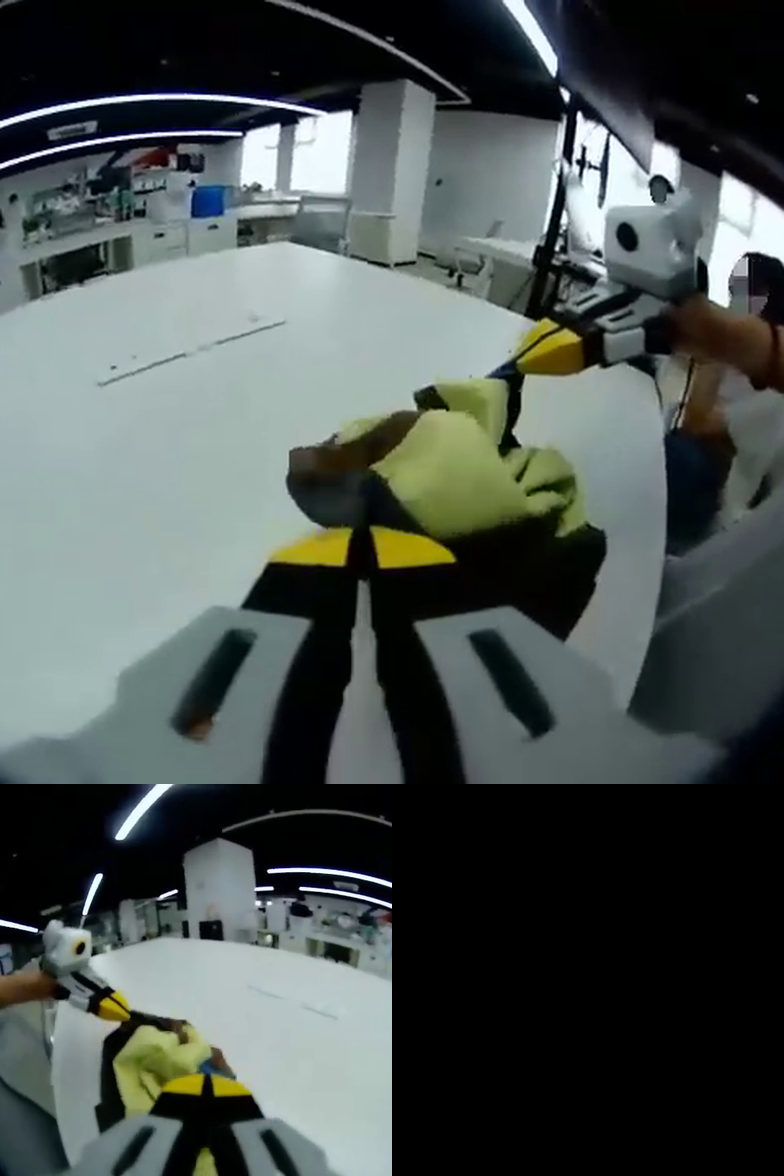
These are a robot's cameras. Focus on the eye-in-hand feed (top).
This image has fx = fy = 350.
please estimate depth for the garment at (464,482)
15.3 centimetres
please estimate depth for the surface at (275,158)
515.1 centimetres
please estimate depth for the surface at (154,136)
389.0 centimetres
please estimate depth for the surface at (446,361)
47.3 centimetres
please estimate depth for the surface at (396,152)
359.2 centimetres
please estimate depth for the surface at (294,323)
51.0 centimetres
